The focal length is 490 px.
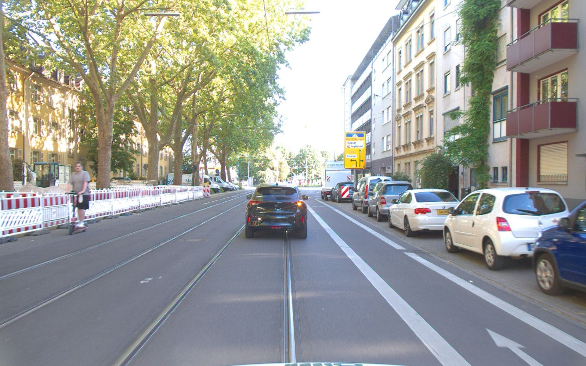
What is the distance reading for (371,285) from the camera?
24.3ft

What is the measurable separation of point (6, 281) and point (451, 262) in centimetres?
808

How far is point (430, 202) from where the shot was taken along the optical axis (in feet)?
46.6

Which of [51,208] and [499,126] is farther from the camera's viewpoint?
[499,126]

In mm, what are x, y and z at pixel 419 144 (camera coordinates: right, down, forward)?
(9635, -2683, 39039)

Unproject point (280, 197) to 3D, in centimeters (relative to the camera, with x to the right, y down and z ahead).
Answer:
(-47, 44, 1293)

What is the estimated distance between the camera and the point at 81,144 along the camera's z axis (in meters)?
50.2

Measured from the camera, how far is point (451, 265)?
9648mm

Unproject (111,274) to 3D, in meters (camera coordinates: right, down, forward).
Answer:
(-3.00, 1.45, 7.93)

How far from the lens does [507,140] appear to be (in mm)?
23534

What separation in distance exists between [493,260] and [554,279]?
2297 mm

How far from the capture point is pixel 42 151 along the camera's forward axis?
4574 centimetres

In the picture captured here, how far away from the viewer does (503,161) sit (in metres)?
24.0

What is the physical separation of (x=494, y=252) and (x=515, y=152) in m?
15.1

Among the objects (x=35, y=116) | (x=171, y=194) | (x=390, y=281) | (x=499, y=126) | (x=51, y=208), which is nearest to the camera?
(x=390, y=281)

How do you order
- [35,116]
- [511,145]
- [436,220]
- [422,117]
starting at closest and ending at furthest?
[436,220] → [511,145] → [422,117] → [35,116]

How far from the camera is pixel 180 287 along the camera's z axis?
704 centimetres

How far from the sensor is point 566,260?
680 cm

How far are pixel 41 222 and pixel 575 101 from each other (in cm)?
1884

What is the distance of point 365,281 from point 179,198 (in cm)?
2745

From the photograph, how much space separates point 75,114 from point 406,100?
34.0m

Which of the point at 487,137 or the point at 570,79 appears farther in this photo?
the point at 487,137

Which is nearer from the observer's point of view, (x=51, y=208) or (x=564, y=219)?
(x=564, y=219)
